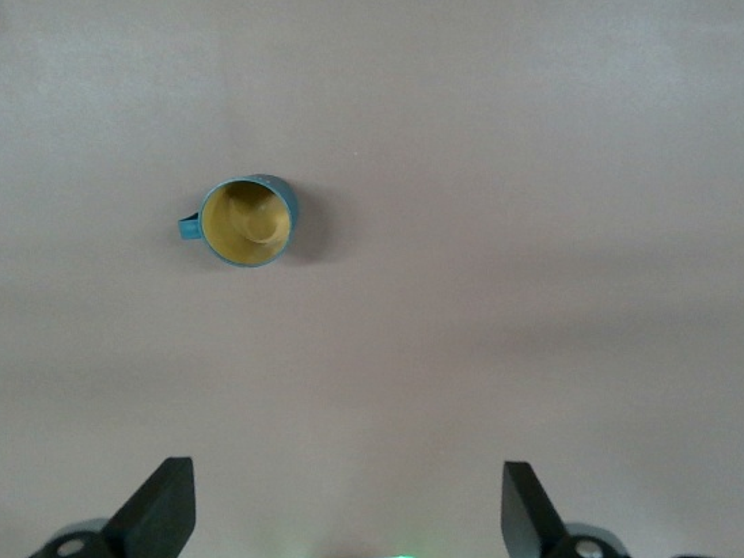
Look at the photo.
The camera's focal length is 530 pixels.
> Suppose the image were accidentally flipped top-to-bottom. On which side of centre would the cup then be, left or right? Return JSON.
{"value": "left"}
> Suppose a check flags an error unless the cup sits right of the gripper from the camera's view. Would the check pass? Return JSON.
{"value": "no"}
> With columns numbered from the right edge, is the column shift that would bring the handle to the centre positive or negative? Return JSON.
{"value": "negative"}
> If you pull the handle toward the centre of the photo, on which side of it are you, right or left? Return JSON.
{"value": "right"}
